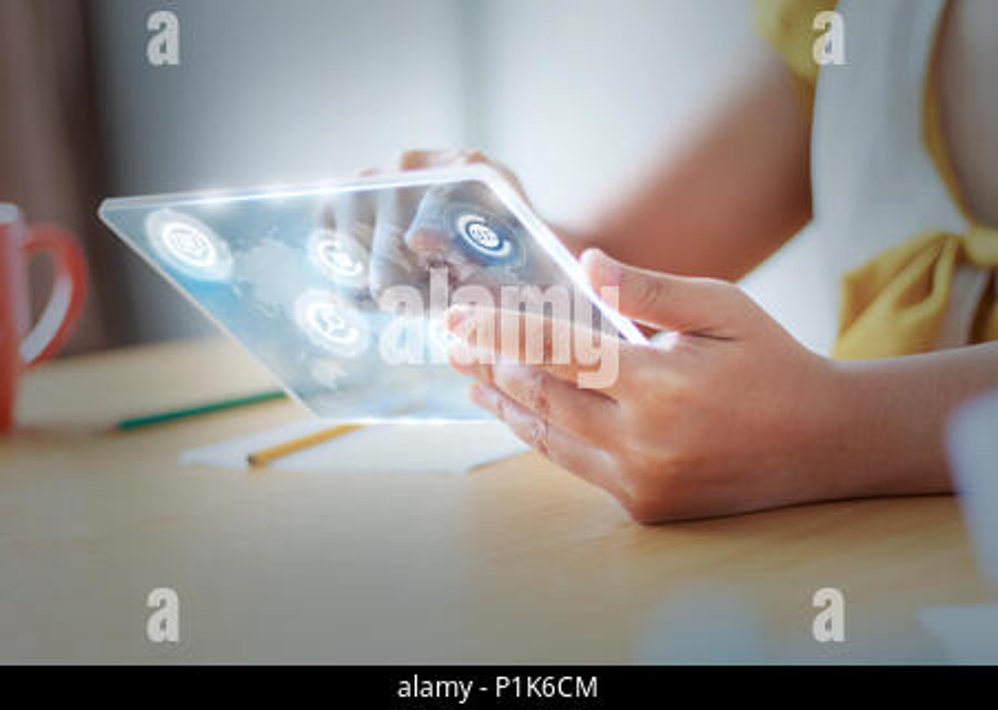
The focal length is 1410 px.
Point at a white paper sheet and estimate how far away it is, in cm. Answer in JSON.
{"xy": [371, 447], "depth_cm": 66.7}
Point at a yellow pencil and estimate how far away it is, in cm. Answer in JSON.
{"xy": [298, 444], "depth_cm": 66.9}
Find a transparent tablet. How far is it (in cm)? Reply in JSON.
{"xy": [358, 278], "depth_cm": 59.5}
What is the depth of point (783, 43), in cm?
85.4
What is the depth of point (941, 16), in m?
0.73
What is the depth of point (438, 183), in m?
0.51
